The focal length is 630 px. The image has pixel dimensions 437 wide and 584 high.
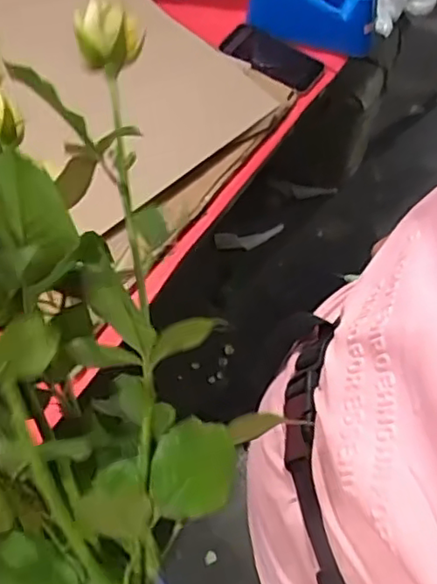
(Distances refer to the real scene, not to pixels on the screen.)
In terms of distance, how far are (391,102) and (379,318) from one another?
1677 millimetres

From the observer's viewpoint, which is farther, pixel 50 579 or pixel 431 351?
pixel 431 351

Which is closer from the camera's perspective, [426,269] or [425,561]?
[425,561]

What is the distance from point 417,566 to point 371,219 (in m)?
1.622

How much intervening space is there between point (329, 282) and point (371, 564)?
4.806ft

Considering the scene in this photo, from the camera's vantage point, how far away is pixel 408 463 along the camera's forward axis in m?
0.302

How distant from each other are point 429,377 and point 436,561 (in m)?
0.077

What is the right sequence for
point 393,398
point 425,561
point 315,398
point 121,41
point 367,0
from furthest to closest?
point 367,0, point 315,398, point 393,398, point 425,561, point 121,41

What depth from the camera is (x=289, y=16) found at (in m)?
0.990

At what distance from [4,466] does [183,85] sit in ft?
2.596

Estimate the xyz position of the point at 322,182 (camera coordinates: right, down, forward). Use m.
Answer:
(0.311, -0.328, 1.885)

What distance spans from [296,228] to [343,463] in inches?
59.30

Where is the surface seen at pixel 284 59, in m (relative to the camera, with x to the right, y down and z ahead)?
(0.108, -0.381, 1.022)

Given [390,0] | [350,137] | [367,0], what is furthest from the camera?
[350,137]

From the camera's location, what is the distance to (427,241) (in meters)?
0.366

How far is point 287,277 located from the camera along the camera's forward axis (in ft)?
5.646

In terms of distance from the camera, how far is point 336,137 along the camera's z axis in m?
1.847

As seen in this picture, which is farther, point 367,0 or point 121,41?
point 367,0

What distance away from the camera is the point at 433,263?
1.143ft

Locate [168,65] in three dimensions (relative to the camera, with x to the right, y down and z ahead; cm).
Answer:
(-7.3, -33.1, 91.0)

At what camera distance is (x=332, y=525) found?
33.4 centimetres

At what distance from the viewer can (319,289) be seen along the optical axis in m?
1.731

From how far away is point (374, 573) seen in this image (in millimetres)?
310
